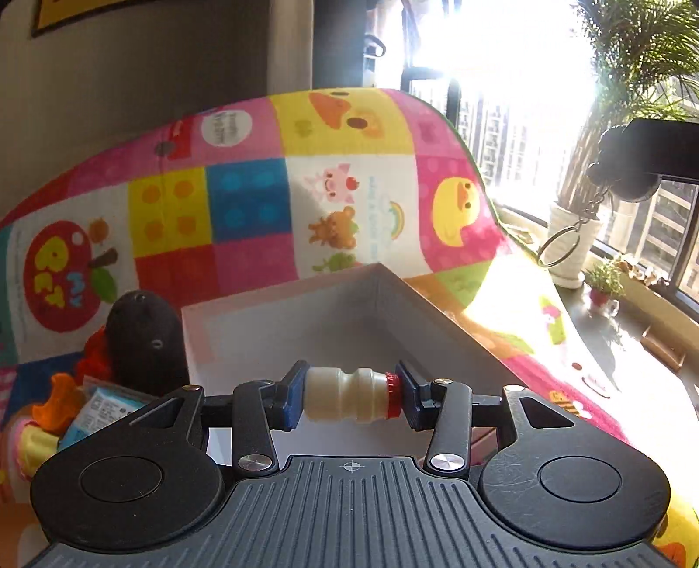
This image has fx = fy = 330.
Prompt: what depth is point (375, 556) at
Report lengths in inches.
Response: approximately 1.5 in

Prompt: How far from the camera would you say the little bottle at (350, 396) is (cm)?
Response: approximately 12.3 cm

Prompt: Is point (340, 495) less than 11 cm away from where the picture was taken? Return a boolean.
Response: true

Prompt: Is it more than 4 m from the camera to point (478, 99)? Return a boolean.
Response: false

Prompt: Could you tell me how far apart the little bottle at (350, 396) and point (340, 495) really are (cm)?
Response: approximately 7.1 cm

